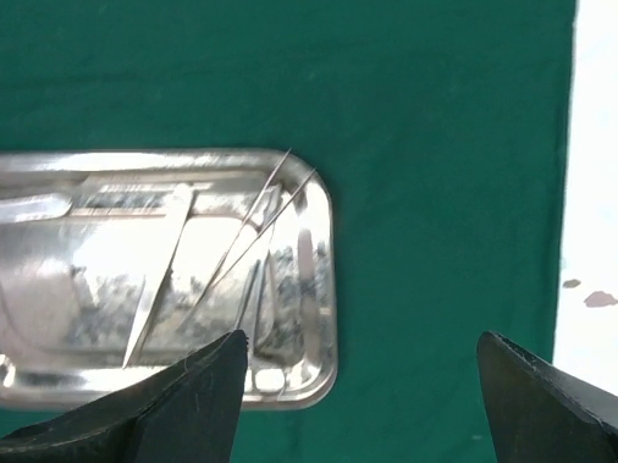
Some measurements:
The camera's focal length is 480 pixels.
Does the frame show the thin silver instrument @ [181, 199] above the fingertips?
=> Yes.
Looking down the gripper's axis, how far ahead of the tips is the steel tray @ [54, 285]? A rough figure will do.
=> 10 centimetres.
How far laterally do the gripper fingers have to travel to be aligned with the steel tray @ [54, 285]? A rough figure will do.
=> 19 centimetres left.
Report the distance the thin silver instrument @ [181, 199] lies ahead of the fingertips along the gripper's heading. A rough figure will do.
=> 13 centimetres.
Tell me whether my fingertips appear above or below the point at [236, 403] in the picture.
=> Above.
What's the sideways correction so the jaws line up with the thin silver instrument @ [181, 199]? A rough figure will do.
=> 10 centimetres left.
